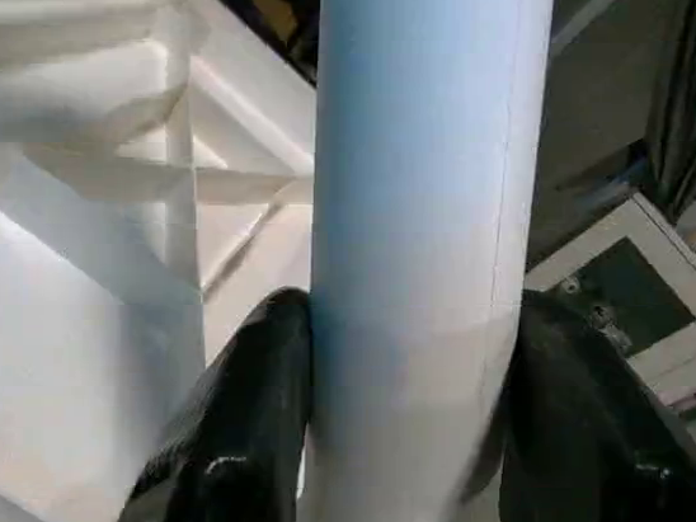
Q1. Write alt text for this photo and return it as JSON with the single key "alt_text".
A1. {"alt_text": "A pale cylindrical object between two dark, glossy fingers, with a creased white surface on the left."}

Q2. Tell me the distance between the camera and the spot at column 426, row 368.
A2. I'd say 3.4 inches.

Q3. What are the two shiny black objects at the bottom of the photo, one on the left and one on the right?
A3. They appear to be the fingers of a gripper.

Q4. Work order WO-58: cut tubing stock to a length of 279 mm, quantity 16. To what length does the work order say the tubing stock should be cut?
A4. The tubing stock should be cut to 279 mm.

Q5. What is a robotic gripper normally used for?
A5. It is normally used for grasping, holding and moving objects.

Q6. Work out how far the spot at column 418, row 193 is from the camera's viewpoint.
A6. It's about 3.2 inches away.

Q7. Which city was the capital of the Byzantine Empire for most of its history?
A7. Constantinople was the capital of the Byzantine Empire for most of its history.

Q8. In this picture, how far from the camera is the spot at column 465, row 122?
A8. That's 3.1 inches.

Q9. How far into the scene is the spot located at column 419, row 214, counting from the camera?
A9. I'd say 3.2 inches.

